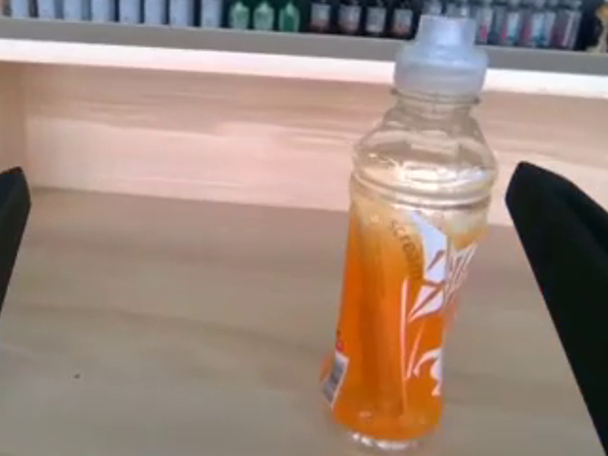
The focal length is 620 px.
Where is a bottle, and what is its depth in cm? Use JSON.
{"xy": [425, 167], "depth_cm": 28.1}
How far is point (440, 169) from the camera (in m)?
0.280
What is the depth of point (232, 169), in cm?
56.9
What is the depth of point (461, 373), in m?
0.368
